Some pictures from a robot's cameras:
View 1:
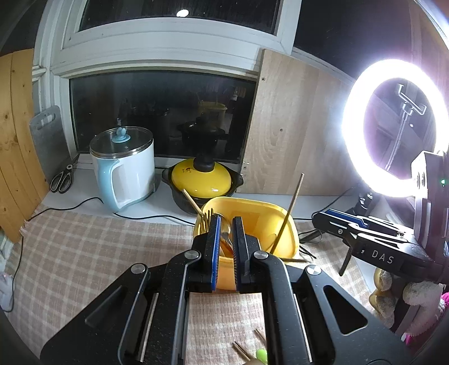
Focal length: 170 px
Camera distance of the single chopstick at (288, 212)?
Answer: 25.5 centimeters
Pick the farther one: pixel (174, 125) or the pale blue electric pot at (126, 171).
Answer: pixel (174, 125)
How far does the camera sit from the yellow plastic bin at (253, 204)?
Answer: 27.7 centimeters
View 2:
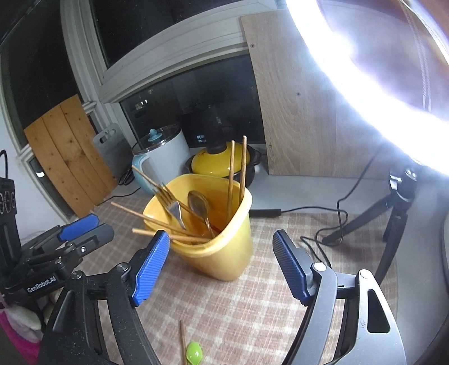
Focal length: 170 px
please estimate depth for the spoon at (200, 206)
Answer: 29.4 centimeters
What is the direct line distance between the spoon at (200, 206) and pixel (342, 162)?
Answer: 34.5 centimeters
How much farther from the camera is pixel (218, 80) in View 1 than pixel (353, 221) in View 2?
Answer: 24.4 centimeters
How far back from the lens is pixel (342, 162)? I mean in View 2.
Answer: 34.4 centimeters
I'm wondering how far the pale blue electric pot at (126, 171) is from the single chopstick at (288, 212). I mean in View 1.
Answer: 32.7 centimeters
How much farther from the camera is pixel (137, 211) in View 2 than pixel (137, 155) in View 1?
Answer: 14.2 centimeters
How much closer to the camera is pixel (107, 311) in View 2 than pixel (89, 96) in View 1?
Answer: 14.5 centimeters
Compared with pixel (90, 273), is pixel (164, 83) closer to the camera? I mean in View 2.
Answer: no
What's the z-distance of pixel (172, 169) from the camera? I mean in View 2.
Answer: 48.1 centimeters
